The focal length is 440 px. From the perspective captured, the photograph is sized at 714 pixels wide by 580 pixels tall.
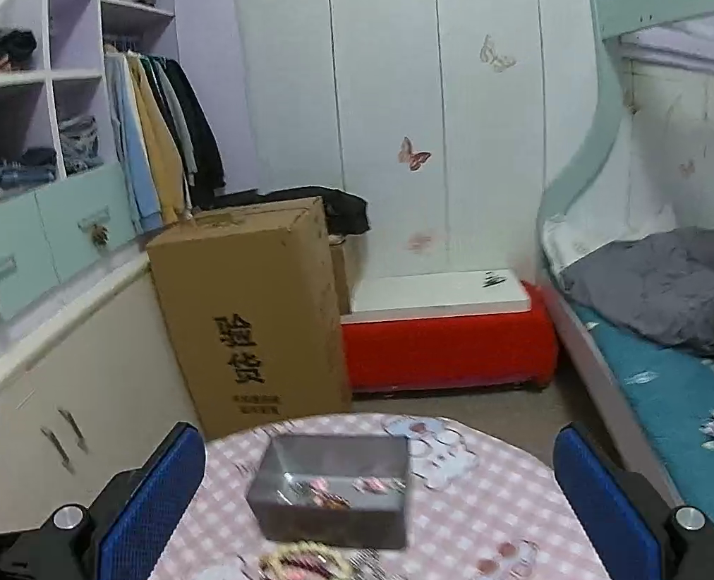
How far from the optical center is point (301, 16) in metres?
1.413

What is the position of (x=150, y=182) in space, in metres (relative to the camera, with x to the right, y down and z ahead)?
(-0.614, -0.321, 1.167)

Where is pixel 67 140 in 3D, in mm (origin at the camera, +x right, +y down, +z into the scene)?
(-796, -415, 952)

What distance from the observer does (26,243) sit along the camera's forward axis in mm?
772

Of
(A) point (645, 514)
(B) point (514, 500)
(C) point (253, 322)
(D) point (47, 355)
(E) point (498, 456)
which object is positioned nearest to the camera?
(A) point (645, 514)

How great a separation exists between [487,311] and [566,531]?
1179 millimetres

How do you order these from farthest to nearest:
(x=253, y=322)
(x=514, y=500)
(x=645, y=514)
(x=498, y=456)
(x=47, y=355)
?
(x=253, y=322)
(x=47, y=355)
(x=498, y=456)
(x=514, y=500)
(x=645, y=514)

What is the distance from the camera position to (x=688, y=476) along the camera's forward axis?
60.8cm

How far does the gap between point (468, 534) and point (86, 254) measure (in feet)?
3.525

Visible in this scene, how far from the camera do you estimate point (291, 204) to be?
4.044 feet

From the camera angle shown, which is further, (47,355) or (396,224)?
(396,224)

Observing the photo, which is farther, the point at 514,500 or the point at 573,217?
the point at 573,217

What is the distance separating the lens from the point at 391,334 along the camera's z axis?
1490 millimetres

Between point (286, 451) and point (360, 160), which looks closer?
point (286, 451)

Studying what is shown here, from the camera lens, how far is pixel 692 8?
68.0 cm

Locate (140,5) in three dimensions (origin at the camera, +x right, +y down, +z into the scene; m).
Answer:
(-0.745, -0.968, 1.117)

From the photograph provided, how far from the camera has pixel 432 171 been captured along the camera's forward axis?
160.9cm

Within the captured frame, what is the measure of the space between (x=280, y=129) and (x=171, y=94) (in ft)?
1.532

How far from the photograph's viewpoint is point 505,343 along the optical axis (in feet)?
4.819

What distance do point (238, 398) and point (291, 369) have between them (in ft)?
0.669

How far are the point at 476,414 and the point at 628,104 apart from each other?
4.486 feet

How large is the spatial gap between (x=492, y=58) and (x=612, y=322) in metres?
1.028

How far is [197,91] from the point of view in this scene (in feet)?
4.815
